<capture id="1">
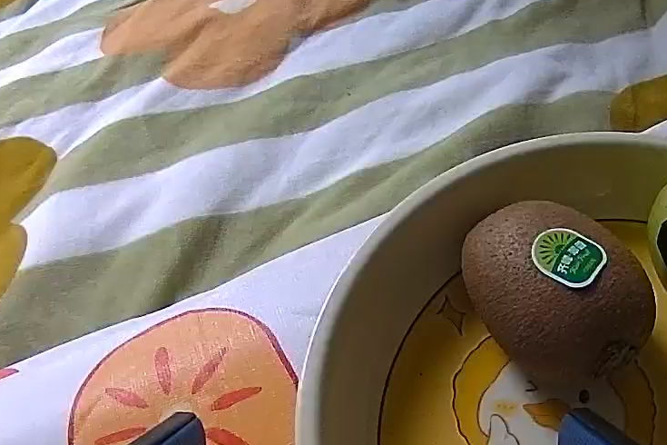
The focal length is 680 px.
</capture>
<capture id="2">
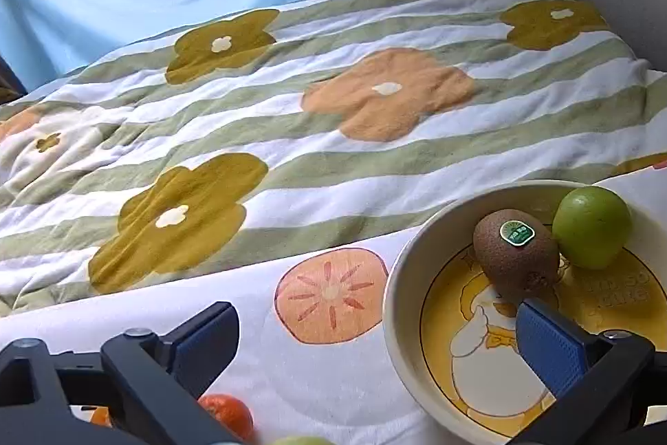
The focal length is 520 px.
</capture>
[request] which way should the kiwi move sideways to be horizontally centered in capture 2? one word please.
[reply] Left.
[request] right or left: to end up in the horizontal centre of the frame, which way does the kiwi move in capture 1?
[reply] Left.
